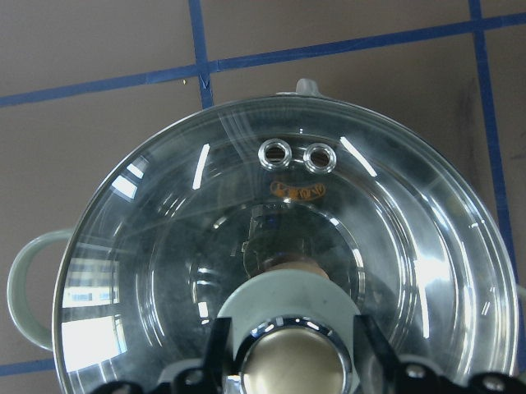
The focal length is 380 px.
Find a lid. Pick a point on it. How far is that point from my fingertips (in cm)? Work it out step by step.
Where the fingertips would meet: pixel (293, 337), depth: about 16.0 cm
Lid: pixel (318, 184), depth: about 27.0 cm
Forward = object depth - fingertip depth = 27.0 - 16.0 = 11.0 cm
Right of the fingertips: about 2.5 cm
Down from the fingertips: about -6.7 cm
Straight-line distance = sqrt(forward^2 + right^2 + down^2) = sqrt(11.0^2 + 2.5^2 + (-6.7)^2) = 13.1 cm
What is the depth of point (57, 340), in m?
0.190
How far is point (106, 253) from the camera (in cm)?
20.2
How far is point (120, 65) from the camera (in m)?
0.329
